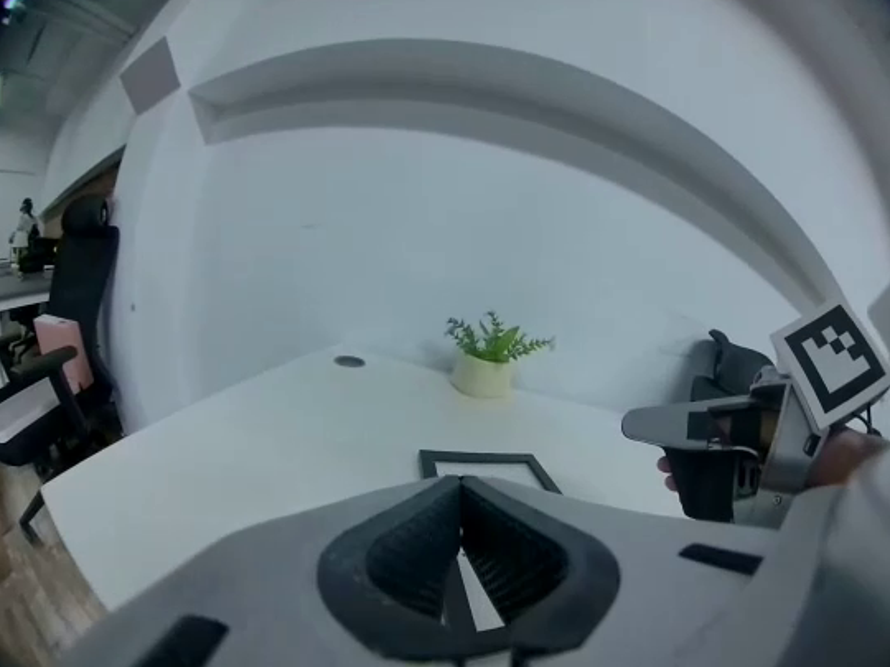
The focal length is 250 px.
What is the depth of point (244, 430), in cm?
24.0
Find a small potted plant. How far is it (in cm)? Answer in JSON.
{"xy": [482, 373], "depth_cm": 49.0}
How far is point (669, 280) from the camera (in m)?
0.532
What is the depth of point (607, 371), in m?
0.592
